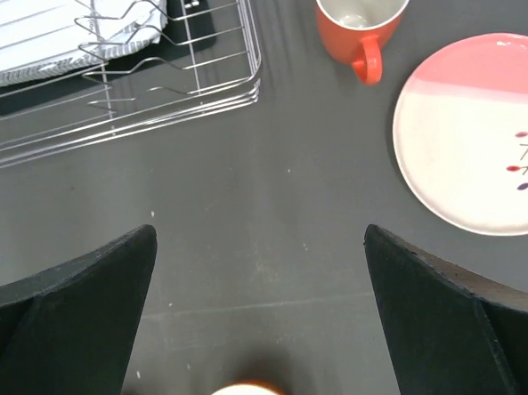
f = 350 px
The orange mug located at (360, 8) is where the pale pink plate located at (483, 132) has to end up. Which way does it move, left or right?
left
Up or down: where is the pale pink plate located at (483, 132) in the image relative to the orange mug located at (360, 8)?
down
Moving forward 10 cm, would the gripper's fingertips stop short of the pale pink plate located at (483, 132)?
Yes
